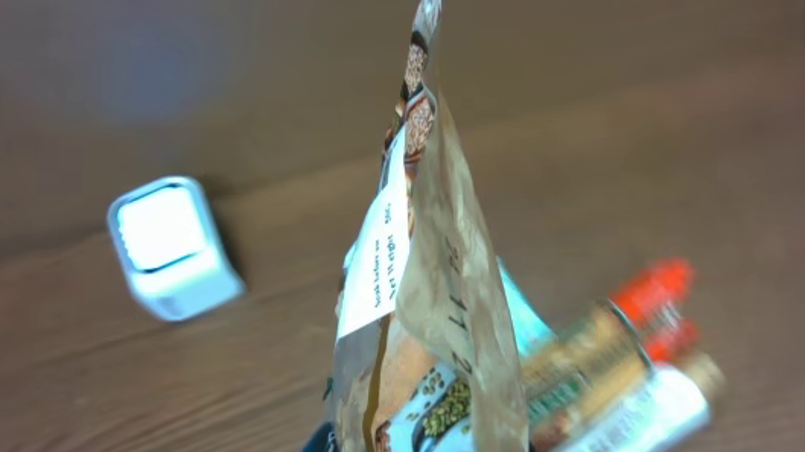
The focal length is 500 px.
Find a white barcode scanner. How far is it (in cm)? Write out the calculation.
Position in the image: (183, 279)
Edges: (143, 187), (197, 312)
Size in pixels = sqrt((197 - 143)^2 + (312 - 187)^2) = 136 px
True size ≈ 14.0 cm
Depth = focal length * true size / size in pixels = 500 * 14.0 / 136 = 51.5 cm
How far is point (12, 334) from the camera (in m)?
0.565
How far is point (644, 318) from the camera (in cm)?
37.9
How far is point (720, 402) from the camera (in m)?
0.392
